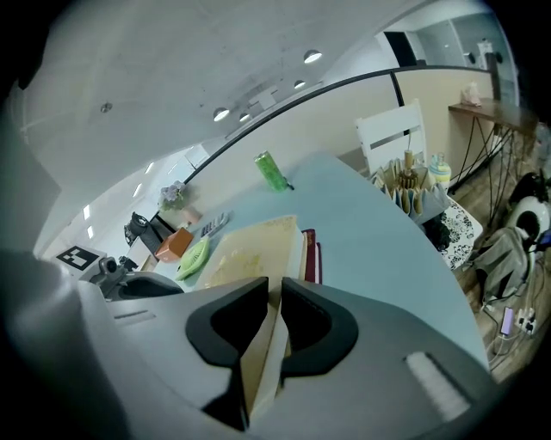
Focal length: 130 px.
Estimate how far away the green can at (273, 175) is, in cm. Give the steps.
Physical size ≈ 14.2 cm
Edges: (260, 154), (282, 190)
Size in pixels = √((282 − 260)² + (190 − 154)²) = 42 px
Depth = focal length × physical size / size in pixels = 130 × 14.2 / 42 = 44.0 cm
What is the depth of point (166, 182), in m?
4.326
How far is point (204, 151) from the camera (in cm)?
432.6
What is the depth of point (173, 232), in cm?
96.2
